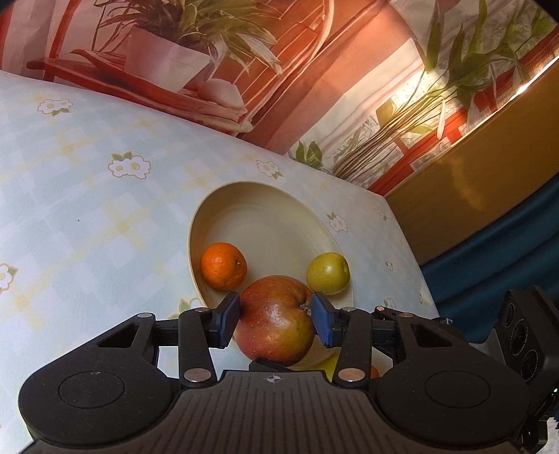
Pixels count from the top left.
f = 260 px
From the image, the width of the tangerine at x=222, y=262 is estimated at 0.04 m.
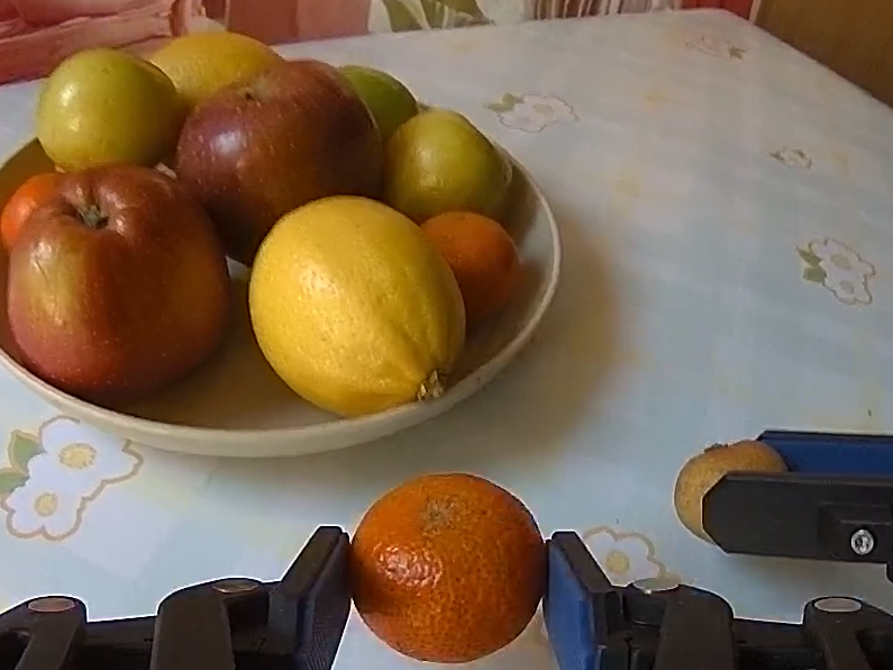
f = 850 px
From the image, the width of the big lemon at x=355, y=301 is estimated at 0.05 m.
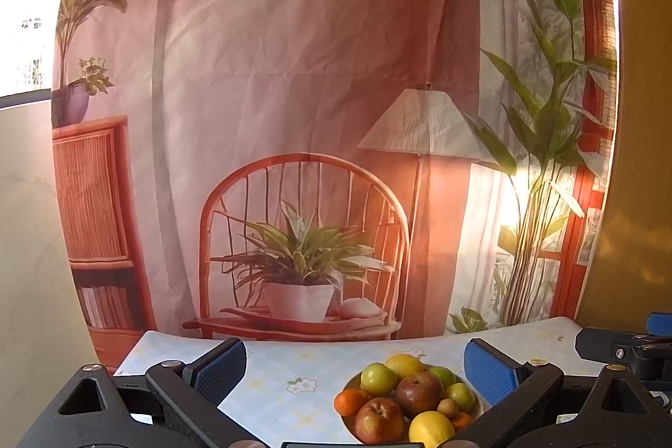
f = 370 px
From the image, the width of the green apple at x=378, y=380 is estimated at 0.05 m.
